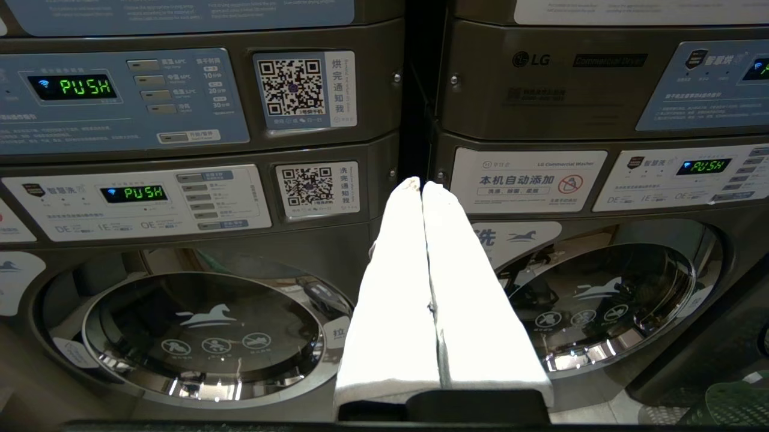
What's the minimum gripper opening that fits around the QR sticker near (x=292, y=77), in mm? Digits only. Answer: 62
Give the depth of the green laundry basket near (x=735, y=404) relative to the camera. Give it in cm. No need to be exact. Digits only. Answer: 103
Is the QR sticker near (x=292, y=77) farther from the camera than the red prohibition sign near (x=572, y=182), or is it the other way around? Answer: red prohibition sign
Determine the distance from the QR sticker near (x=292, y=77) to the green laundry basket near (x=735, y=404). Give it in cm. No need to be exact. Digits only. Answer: 136
